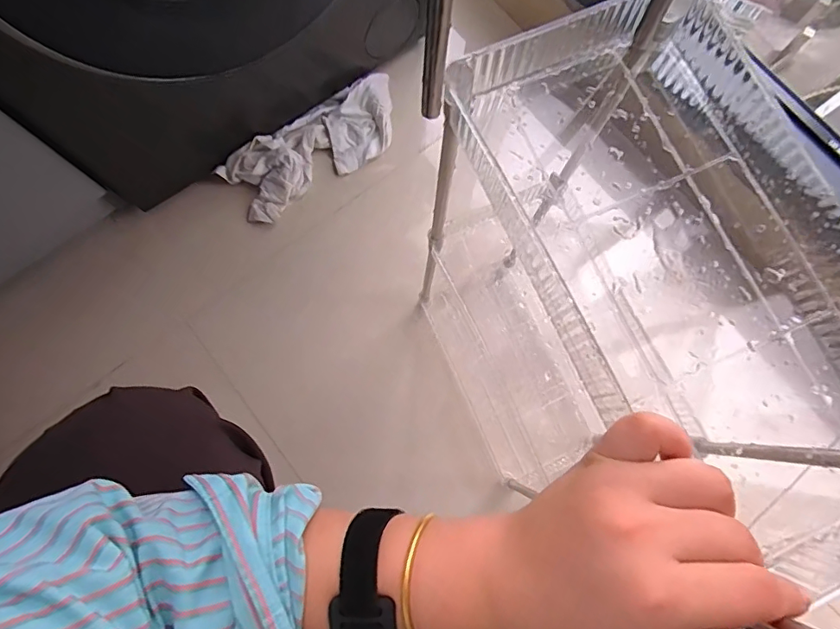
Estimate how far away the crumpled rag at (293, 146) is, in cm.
84.1
